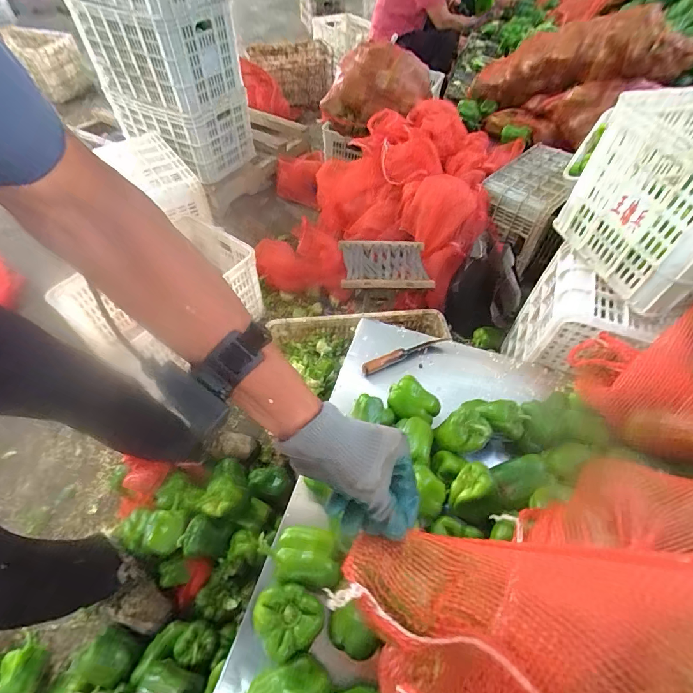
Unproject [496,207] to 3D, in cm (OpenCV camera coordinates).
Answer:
(53.6, -49.9, 133.8)

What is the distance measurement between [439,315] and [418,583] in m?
0.822

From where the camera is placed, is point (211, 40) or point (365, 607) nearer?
point (365, 607)

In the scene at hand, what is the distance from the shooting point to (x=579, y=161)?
1230mm

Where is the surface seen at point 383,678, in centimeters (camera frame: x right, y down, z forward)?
(3.7, 33.1, 37.2)

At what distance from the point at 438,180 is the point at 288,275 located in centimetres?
61.3

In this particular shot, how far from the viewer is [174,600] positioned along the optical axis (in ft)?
2.606

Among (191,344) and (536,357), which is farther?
(536,357)

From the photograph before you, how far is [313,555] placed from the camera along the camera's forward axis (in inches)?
21.22

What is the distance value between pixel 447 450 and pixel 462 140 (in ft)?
4.034

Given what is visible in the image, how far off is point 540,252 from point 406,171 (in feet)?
1.884

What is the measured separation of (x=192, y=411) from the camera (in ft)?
1.032

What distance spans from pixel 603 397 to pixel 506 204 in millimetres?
863

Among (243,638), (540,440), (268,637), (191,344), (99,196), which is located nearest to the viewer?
(99,196)

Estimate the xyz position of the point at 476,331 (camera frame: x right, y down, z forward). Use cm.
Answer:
(44.5, -5.1, 127.4)

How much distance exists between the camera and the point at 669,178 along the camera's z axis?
0.673 m

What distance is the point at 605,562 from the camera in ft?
1.044

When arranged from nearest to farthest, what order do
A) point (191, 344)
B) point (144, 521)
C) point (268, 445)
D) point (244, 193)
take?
1. point (191, 344)
2. point (144, 521)
3. point (268, 445)
4. point (244, 193)

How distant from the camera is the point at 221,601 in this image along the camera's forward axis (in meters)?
0.795

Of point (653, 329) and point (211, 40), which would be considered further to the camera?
point (211, 40)

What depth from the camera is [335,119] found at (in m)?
1.429

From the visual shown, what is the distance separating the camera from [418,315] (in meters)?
1.066

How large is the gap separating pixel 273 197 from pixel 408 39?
47.37 inches
